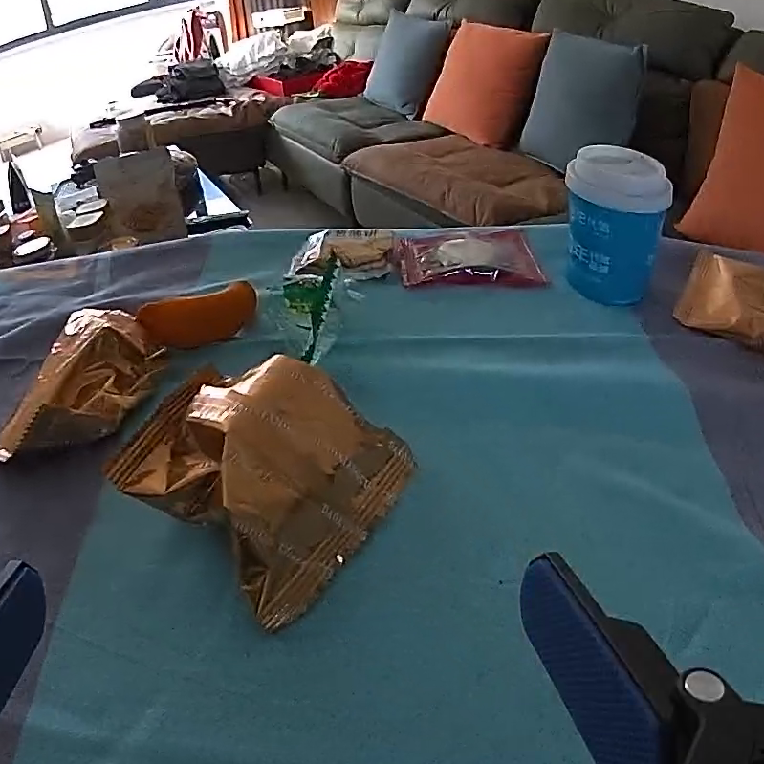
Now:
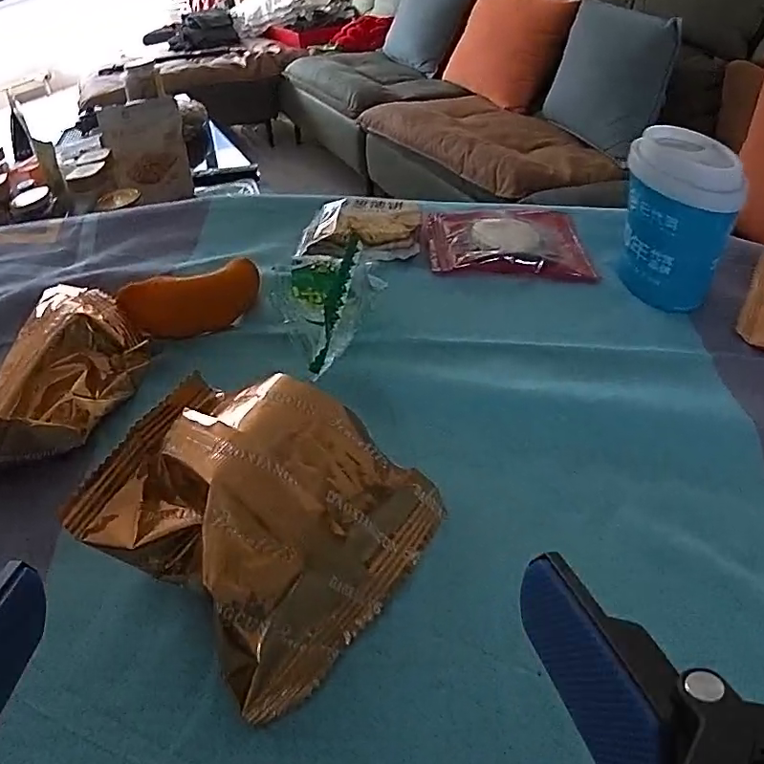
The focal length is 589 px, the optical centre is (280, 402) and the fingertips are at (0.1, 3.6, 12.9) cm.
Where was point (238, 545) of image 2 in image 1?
[250, 476]
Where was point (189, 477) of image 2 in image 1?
[209, 433]
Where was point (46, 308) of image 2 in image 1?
[75, 326]
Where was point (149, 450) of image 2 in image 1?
[174, 423]
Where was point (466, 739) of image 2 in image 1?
[445, 635]
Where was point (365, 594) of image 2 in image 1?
[353, 523]
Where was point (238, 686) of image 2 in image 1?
[253, 594]
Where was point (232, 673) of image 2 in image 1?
[248, 581]
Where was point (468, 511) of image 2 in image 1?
[436, 463]
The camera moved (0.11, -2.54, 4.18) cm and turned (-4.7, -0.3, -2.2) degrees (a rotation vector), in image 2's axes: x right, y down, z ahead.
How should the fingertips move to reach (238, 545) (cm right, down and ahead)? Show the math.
Match in image 1: (250, 476)
Lens distortion: small
Corrected for the turn = (250, 476) rotated by (4.7, 0.3, 2.2) degrees = (251, 426)
Parallax in y = 426 - 545 = -119 px
Pixels from centre = 426 - 402 = 24 px
Depth = (focal length * move down - pixels from centre * move ahead) / parallax = (589 * (-2.54) - 24 * 4.18) / (-119) = (-1496.06 - 100.32) / (-119) = -1596.38 / (-119) = 13.4 cm
Right of the camera = (x - centre x) * depth / focal length = (238 - 280) * 13.4 / 589 = -1.0 cm
Down from the camera = (y - centre y) * depth / focal length = (545 - 402) * 13.4 / 589 = 3.3 cm
Offset = (right, down, depth) - fingertips = (-1.0, 3.3, 13.4) - (0.1, 3.6, 12.9) = (-1.1, -0.3, 0.5) cm
Would closing now pinch that exact spot? maybe
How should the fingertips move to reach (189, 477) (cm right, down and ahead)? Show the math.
Match in image 1: (209, 433)
Lens distortion: small
Corrected for the turn = (209, 433) rotated by (4.7, 0.3, 2.2) degrees = (212, 382)
Parallax in y = 382 - 477 = -95 px
Pixels from centre = 382 - 402 = -20 px
Depth = (focal length * move down - pixels from centre * move ahead) / parallax = (589 * (-2.54) - (-20) * 4.18) / (-95) = (-1496.06 - (-83.6)) / (-95) = -1412.46 / (-95) = 14.9 cm
Right of the camera = (x - centre x) * depth / focal length = (189 - 280) * 14.9 / 589 = -2.3 cm
Down from the camera = (y - centre y) * depth / focal length = (477 - 402) * 14.9 / 589 = 1.9 cm
Offset = (right, down, depth) - fingertips = (-2.3, 1.9, 14.9) - (0.1, 3.6, 12.9) = (-2.4, -1.7, 2.0) cm
Would closing now pinch that exact spot? no
